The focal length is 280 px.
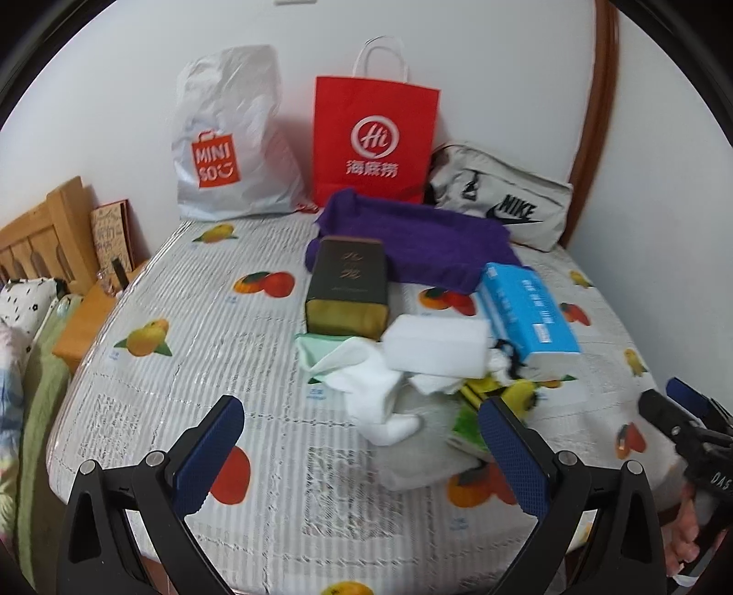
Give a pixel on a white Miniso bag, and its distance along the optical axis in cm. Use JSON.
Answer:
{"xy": [220, 151], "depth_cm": 35.4}

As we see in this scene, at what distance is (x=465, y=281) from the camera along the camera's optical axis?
1.225 ft

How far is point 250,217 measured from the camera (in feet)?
1.599

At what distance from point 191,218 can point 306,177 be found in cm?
25.6

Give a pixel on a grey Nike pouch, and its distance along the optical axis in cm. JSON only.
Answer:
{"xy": [504, 202], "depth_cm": 48.8}

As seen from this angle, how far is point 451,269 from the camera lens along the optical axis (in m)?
0.367

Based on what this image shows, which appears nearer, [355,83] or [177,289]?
[177,289]

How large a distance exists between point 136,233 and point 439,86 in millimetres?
900

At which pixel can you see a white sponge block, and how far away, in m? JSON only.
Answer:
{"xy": [435, 348], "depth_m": 0.201}

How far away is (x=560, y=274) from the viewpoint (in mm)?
484

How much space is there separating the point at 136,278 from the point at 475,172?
2.125ft

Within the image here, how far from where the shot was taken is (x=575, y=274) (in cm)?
49.8

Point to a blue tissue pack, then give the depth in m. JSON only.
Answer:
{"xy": [527, 311], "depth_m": 0.283}

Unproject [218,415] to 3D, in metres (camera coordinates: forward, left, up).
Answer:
(0.088, 0.052, -0.035)

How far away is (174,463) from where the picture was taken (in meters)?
0.061

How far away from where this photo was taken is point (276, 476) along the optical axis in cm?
19.2

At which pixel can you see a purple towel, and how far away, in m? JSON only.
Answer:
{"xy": [422, 243], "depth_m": 0.468}

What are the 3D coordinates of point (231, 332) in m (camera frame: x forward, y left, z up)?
(0.293, 0.147, -0.016)

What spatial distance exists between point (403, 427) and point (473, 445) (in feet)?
0.209

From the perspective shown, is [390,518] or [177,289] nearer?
[390,518]

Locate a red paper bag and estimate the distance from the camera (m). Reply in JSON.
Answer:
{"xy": [371, 137], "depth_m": 0.443}

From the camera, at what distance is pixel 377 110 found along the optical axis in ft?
1.325

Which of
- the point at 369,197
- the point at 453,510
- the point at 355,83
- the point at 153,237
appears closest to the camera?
the point at 453,510
